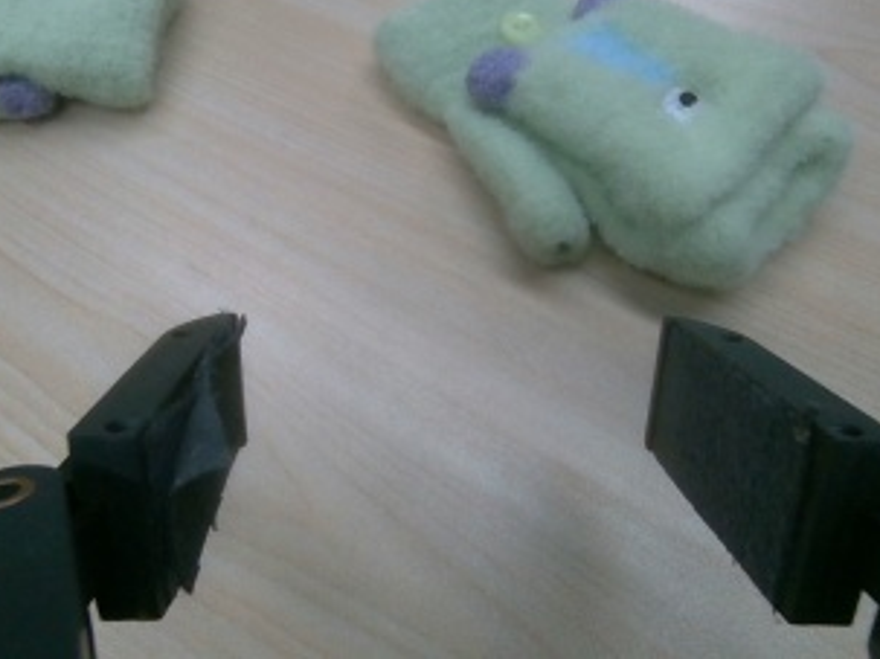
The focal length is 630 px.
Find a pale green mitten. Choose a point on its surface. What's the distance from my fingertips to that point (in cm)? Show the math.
Where the fingertips would meet: pixel (437, 347), depth ≈ 11.2 cm
Pale green mitten: pixel (640, 126), depth ≈ 13.9 cm
Forward = object depth − fingertip depth = 13.9 − 11.2 = 2.7 cm
Right of the fingertips ≈ 4.7 cm
Down from the fingertips ≈ -4.7 cm
Total distance = √(forward² + right² + down²) = √(2.7² + 4.7² + (-4.7)²) = 7.2 cm
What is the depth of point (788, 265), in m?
0.147
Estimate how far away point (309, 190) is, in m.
0.167
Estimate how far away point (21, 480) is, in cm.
6.3
